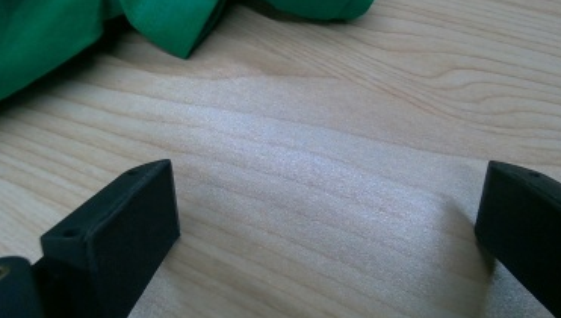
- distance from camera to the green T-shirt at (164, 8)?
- It's about 11.5 cm away.
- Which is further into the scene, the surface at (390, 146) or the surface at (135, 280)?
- The surface at (390, 146) lies farther out.
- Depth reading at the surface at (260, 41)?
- The depth is 13.2 cm.
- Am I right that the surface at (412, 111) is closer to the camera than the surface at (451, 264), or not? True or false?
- False
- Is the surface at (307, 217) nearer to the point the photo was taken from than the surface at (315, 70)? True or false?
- True
